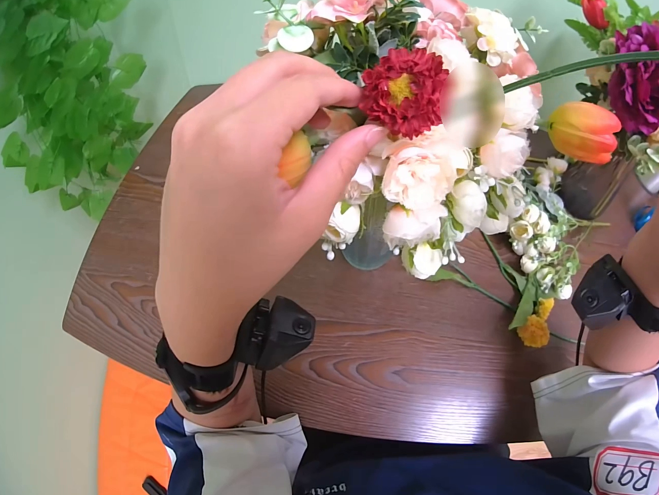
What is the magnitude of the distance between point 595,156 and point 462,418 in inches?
12.05

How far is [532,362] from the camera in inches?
12.48

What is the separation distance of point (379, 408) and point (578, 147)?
0.316 meters

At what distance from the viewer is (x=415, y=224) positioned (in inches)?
5.99

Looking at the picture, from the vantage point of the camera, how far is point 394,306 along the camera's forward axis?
368 millimetres

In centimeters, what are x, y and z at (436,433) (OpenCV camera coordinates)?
(11.3, 21.1, 29.5)

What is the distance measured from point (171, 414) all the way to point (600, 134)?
0.389 m

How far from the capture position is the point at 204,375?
0.517 feet

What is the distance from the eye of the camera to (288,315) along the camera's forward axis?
18.5cm

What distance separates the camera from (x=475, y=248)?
399 millimetres

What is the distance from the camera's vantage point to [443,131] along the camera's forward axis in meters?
0.152

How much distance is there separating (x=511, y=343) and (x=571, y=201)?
28.2 cm

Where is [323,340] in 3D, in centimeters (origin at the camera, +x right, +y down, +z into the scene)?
(-0.9, 10.8, 35.6)

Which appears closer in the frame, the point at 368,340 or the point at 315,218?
the point at 315,218

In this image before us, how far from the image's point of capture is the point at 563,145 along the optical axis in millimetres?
143

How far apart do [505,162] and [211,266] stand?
16.0 cm

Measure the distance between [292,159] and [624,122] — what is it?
1.060 ft

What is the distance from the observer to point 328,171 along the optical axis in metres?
0.128

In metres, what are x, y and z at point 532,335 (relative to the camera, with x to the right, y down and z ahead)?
(0.234, 0.103, 0.301)
